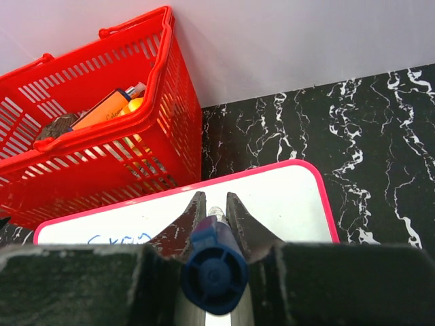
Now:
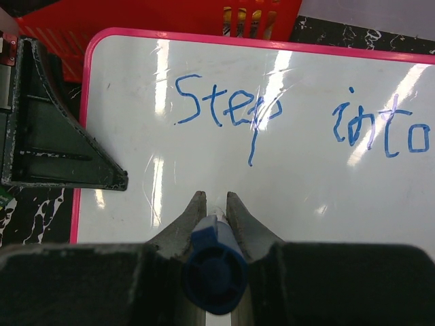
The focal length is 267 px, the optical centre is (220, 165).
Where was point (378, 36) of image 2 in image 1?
[284, 97]
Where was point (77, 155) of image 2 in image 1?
hidden
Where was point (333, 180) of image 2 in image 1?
hidden
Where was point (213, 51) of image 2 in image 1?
[101, 217]
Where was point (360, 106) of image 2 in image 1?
hidden
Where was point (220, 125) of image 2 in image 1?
hidden
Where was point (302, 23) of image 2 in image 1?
[223, 110]
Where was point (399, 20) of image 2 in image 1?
[293, 80]
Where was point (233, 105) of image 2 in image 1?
hidden
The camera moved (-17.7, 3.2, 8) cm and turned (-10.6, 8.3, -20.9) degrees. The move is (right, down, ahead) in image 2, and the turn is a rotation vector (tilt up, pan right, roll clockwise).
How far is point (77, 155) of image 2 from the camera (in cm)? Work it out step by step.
In image 1: hidden, so can't triangulate
Depth by eye ≈ 20.1 cm
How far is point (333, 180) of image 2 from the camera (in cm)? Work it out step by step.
In image 1: hidden, so can't triangulate
Depth by eye ≈ 19.9 cm
